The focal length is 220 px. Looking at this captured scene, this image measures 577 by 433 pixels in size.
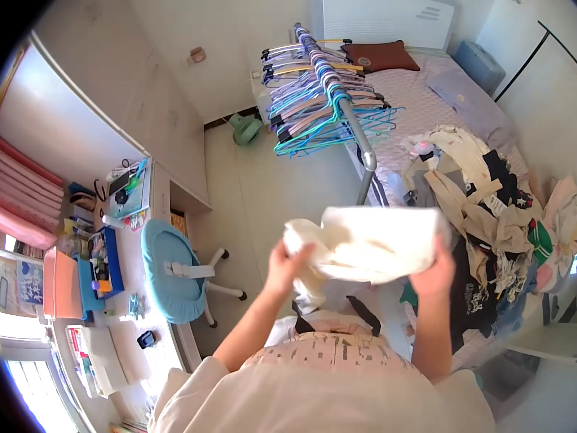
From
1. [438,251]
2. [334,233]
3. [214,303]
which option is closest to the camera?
[438,251]

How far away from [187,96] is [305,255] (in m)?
1.42

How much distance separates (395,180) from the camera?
86.9cm

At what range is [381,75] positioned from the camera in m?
1.02

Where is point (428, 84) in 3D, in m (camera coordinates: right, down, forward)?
(0.821, -0.815, 0.963)

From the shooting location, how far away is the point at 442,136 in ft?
2.40

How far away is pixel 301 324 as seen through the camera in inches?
17.30

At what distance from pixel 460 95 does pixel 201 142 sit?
1816 millimetres

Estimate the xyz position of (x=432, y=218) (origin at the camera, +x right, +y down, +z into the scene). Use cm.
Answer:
(20.4, 0.3, 26.8)

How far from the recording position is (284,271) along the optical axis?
371mm

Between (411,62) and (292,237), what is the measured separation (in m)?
1.42

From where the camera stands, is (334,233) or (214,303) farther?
(214,303)

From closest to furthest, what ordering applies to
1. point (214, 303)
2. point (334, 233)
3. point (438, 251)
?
point (438, 251) < point (334, 233) < point (214, 303)

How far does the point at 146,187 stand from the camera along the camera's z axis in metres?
0.80

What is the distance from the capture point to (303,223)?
1.807 feet

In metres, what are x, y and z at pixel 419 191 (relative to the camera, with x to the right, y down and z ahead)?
(0.515, -0.102, 0.766)

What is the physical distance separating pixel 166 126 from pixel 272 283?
3.923 feet

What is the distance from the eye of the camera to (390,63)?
1.02 m

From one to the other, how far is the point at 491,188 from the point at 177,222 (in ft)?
5.55

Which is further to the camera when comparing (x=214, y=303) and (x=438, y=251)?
(x=214, y=303)

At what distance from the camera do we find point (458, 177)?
66.3 centimetres

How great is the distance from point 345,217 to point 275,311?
0.754 ft

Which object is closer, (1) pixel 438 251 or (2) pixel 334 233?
(1) pixel 438 251
